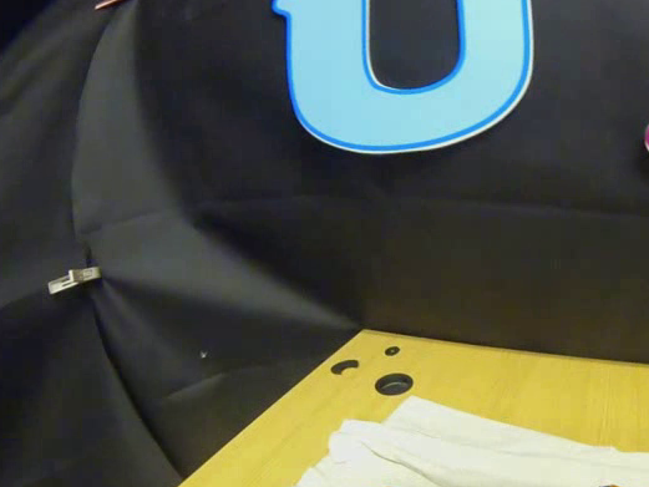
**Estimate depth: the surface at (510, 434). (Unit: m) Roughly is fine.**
Approx. 0.36 m

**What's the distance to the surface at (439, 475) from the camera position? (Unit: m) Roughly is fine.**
Approx. 0.32 m

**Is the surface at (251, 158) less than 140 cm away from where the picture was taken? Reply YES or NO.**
YES

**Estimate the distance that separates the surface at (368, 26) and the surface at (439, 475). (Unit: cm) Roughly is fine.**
Approx. 56 cm

